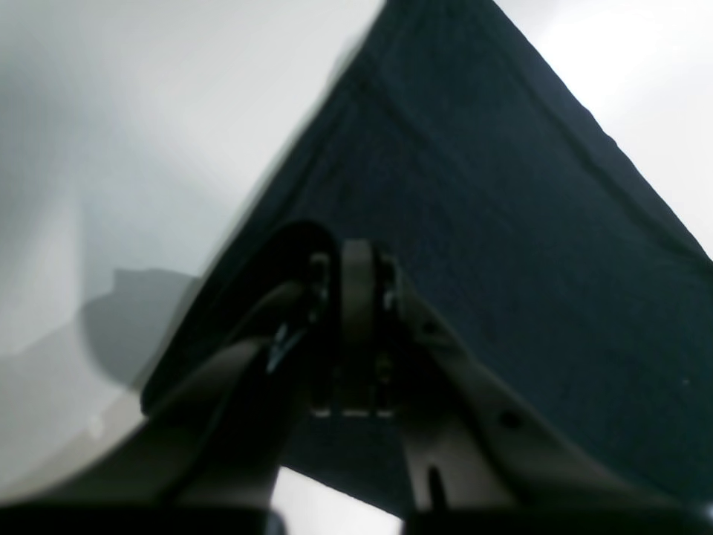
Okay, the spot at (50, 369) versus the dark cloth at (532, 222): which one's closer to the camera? spot at (50, 369)
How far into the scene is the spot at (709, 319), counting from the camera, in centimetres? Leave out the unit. 36.2
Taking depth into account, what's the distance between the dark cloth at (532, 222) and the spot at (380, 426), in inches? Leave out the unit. 6.6
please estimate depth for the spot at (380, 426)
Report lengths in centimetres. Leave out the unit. 19.6
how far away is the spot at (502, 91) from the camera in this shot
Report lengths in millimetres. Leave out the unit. 283
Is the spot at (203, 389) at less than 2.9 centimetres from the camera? No
